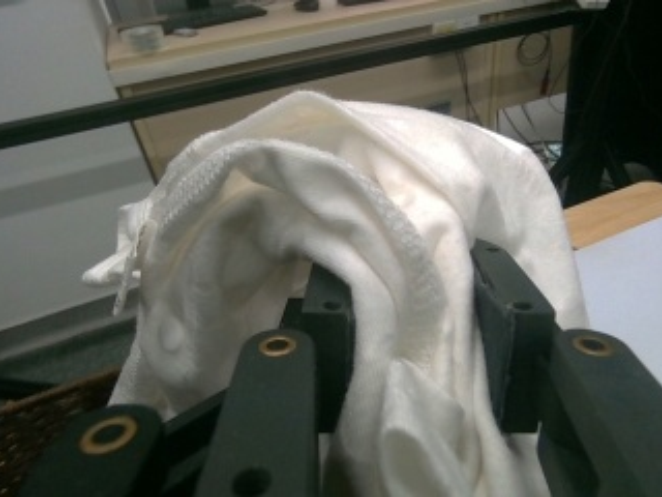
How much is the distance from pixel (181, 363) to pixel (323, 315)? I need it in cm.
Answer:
5.0
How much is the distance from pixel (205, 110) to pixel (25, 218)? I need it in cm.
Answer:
56.0
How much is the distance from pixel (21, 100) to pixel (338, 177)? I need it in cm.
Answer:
132.4
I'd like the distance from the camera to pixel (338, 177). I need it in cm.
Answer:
8.8
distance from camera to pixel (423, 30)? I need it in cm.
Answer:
134.6
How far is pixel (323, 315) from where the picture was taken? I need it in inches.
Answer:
3.1
